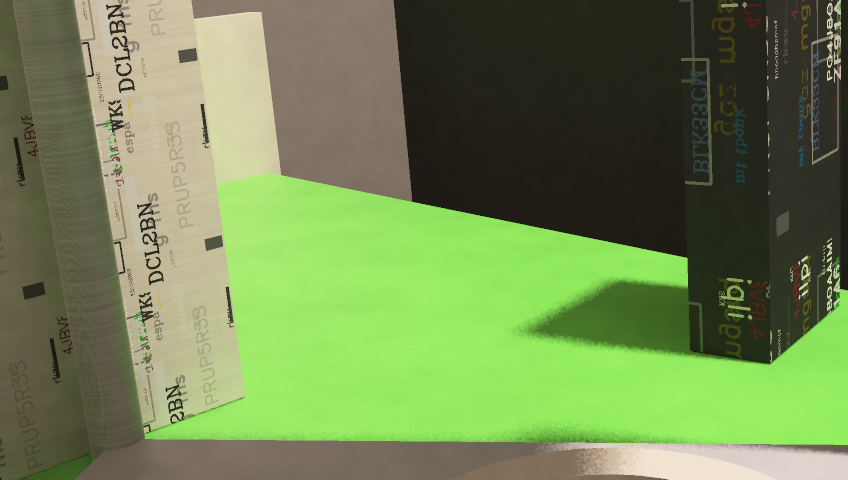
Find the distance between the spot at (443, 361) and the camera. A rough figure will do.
550 mm
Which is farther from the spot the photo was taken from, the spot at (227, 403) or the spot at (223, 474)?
the spot at (227, 403)
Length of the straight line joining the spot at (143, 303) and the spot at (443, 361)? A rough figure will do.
145 mm
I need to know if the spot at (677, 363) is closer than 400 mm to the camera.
no
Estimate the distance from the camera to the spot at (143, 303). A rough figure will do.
487 mm
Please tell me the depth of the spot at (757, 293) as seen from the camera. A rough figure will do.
505 mm
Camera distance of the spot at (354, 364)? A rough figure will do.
556 mm
